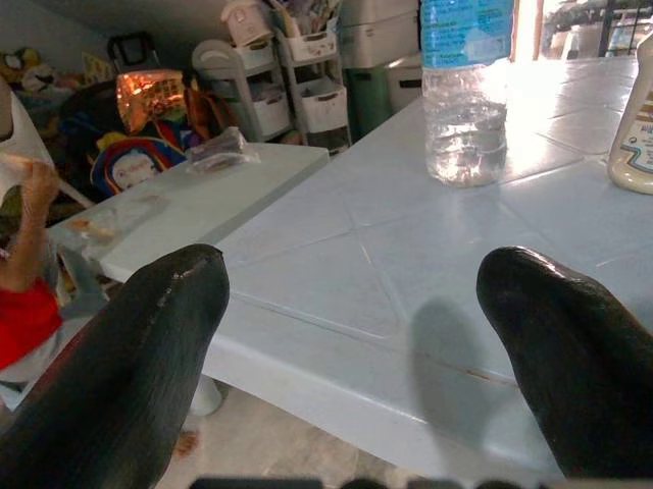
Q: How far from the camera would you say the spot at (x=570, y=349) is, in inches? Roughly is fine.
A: It's 3 in away.
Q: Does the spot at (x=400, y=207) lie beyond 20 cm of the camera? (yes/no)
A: yes
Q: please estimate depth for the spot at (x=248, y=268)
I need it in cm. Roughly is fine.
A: Roughly 29 cm.
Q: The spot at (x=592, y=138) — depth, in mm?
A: 406 mm, roughly.
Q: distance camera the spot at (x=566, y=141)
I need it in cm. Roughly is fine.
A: I'd estimate 41 cm.
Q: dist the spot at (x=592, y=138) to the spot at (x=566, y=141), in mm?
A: roughly 24 mm
